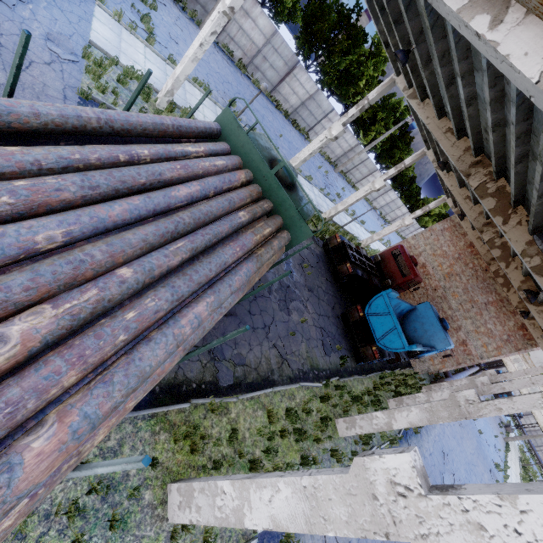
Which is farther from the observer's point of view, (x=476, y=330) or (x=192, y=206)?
(x=476, y=330)

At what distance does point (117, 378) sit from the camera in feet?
7.70

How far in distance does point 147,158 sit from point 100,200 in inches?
41.4

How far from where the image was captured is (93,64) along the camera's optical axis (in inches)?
345

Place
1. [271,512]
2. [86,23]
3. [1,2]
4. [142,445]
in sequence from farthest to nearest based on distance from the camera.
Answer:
[86,23] → [1,2] → [142,445] → [271,512]

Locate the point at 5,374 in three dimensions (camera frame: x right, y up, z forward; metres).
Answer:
(-2.00, -0.78, 2.04)

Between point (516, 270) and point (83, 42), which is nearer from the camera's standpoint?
point (83, 42)

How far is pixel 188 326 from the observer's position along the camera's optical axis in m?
3.11

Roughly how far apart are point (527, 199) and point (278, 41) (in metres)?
21.9

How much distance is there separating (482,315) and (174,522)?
71.9ft

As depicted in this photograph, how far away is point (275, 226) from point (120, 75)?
8875 mm

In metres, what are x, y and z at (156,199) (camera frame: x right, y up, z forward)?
(-1.50, 0.94, 3.55)

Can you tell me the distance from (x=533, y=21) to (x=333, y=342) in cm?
1194

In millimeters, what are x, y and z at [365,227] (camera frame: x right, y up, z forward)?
(10856, 5059, 31438)

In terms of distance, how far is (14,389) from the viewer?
1.86 metres

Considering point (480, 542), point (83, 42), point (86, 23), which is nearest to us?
point (480, 542)

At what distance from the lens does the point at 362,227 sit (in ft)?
98.8

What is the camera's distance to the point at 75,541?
407 cm

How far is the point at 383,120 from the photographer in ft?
109

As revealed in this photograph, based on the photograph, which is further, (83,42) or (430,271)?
(430,271)

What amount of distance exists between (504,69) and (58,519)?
28.7 ft

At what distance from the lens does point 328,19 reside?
24125 mm

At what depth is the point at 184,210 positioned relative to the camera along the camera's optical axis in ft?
12.9
